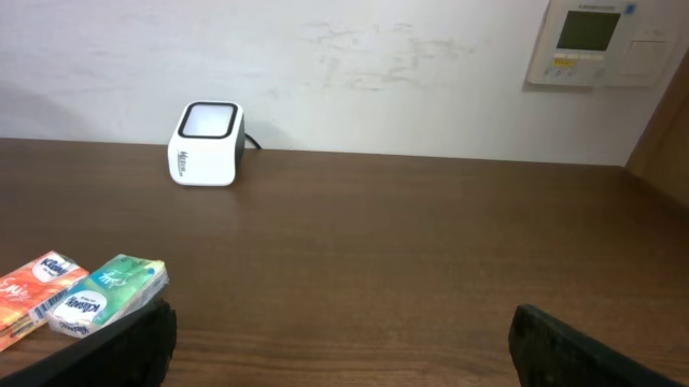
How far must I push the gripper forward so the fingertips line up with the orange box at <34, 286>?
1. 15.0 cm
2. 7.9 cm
1
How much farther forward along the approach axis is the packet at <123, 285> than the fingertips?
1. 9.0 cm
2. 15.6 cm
2
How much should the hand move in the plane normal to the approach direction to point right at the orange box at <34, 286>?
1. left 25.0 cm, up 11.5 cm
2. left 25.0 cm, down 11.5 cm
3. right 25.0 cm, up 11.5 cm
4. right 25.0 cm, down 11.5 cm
2
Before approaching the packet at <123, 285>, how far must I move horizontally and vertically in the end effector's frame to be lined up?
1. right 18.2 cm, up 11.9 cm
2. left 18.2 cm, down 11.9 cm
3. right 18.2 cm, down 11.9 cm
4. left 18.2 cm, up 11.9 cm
2
